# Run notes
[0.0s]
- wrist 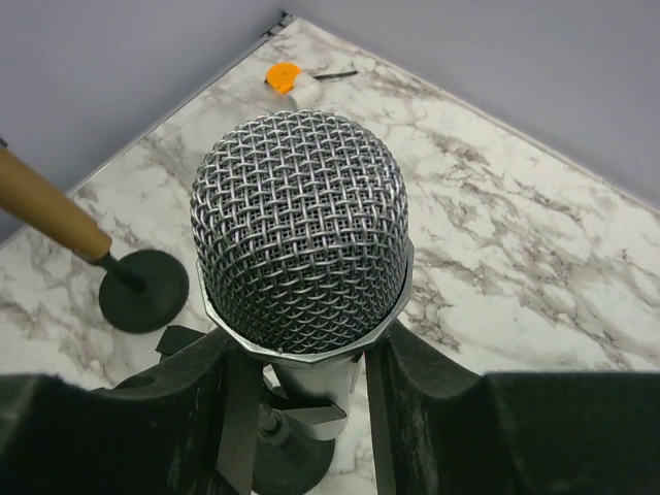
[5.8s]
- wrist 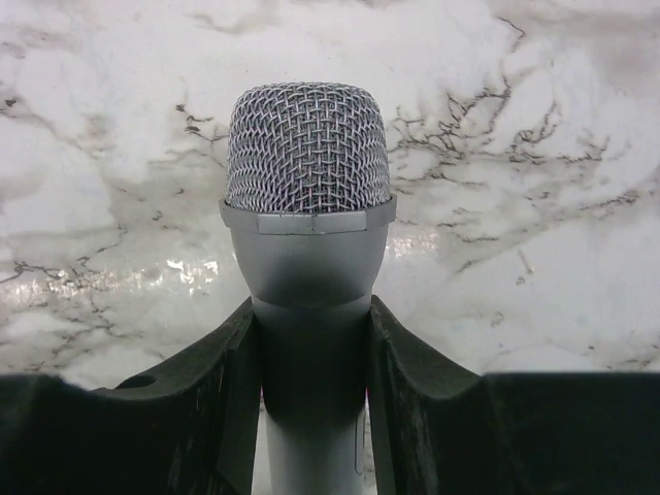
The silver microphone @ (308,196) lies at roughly 0.103m from the camera.
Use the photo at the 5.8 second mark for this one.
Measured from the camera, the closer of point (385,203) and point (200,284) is point (385,203).
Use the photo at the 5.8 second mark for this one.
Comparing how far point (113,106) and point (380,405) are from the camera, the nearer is point (380,405).
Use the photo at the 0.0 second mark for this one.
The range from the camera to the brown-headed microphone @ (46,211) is 0.276m.
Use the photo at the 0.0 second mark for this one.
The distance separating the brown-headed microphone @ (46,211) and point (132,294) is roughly 0.238m.
